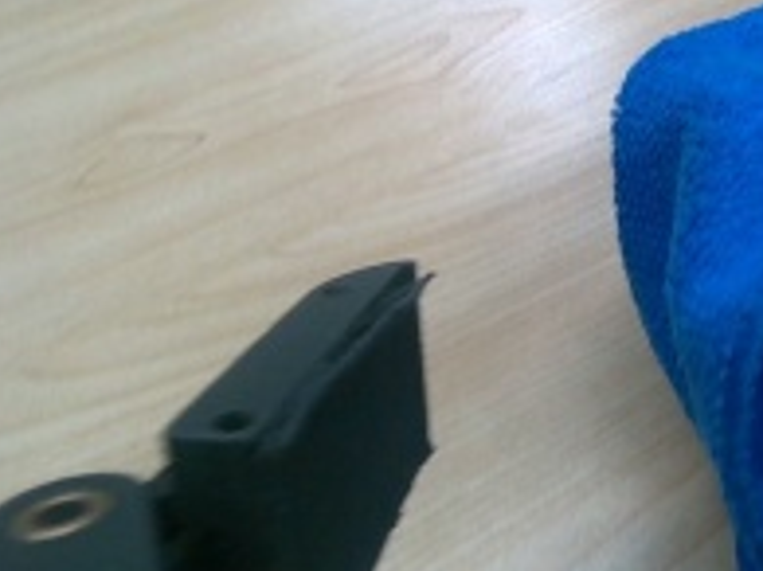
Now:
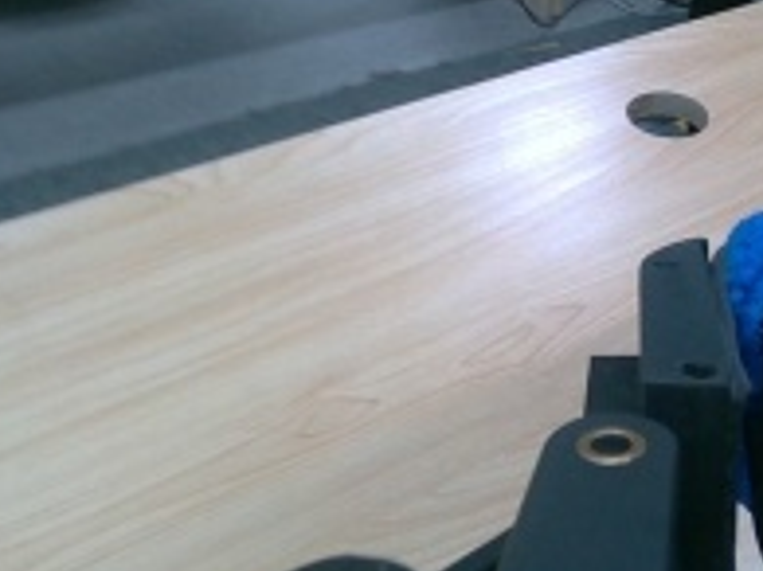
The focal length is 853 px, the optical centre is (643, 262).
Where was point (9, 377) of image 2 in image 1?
out of view
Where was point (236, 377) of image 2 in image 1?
out of view
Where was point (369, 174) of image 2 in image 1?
out of view
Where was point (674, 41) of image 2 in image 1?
out of view
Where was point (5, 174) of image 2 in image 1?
out of view
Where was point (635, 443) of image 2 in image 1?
on the gripper
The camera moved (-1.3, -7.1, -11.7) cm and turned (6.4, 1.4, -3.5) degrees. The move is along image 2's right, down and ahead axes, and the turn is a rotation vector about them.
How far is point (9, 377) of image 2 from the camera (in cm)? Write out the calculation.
Same point in image 1: out of view, so can't triangulate
Estimated depth ≈ 32.9 cm
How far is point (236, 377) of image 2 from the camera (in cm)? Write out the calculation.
Same point in image 1: out of view, so can't triangulate
Estimated depth ≈ 34.0 cm
